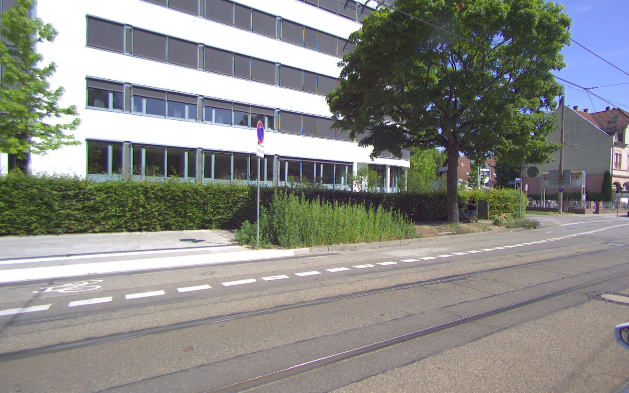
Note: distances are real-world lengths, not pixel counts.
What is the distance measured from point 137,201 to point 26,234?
3.01 metres

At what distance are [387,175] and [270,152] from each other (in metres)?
11.3

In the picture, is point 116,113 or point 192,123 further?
point 192,123

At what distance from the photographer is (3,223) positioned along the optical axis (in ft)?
31.4

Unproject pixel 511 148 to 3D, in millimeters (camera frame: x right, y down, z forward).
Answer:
(10071, -2495, 16715)

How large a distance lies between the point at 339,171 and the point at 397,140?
1167 cm

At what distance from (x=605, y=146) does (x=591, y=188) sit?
19.3 ft

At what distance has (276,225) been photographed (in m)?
9.30

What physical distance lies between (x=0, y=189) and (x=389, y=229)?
1208 centimetres

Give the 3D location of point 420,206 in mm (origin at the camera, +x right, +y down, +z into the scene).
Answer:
(6014, 396, 18642)

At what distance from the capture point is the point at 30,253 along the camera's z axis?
6.86m

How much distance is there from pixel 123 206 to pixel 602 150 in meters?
59.3

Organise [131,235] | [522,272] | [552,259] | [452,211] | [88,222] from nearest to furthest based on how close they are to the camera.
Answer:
[522,272]
[552,259]
[131,235]
[88,222]
[452,211]

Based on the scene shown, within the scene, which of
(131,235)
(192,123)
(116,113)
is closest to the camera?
(131,235)

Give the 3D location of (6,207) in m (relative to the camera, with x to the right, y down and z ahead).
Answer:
(-9.15, 0.26, 9.51)

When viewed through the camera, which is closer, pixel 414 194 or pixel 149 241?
pixel 149 241

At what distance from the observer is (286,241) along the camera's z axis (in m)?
9.05

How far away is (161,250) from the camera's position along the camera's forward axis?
7.52 m

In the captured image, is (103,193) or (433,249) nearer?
(433,249)

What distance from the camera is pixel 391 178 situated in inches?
1161

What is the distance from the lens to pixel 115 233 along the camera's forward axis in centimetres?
995

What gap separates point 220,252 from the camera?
783cm

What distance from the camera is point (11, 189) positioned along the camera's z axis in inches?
373
